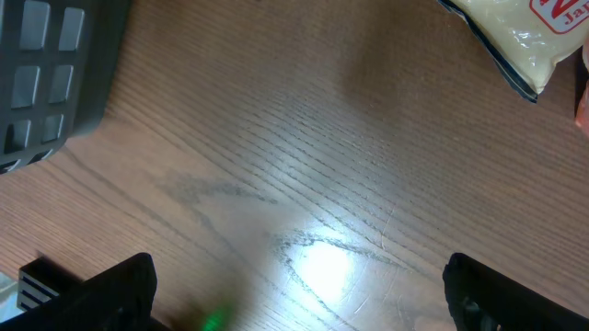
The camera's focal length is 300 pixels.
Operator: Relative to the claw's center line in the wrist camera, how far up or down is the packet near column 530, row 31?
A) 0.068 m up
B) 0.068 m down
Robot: A
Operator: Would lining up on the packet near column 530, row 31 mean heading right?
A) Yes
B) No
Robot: A
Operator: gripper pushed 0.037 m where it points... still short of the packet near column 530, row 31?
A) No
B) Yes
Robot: B
